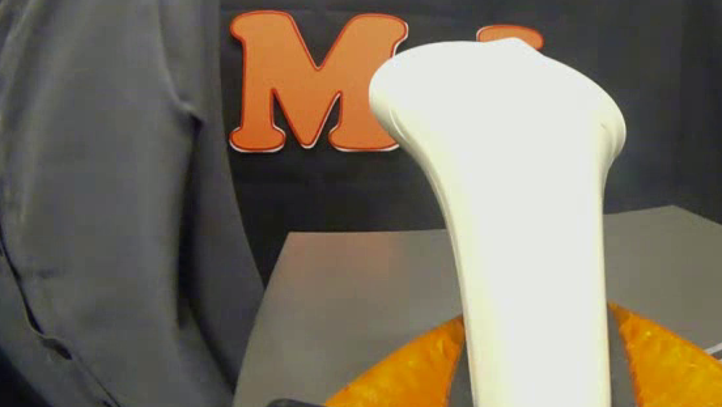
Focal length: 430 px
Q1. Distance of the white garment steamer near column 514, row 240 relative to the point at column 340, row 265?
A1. roughly 322mm

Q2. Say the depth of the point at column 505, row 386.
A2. roughly 94mm

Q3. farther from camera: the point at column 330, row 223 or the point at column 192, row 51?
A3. the point at column 330, row 223

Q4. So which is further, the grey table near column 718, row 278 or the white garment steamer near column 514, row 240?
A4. the grey table

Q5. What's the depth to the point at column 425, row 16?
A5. roughly 863mm

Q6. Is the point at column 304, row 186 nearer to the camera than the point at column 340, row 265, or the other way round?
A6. the point at column 340, row 265

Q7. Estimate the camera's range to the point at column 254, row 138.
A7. roughly 910mm

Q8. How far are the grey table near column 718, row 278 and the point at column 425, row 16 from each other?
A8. roughly 833mm

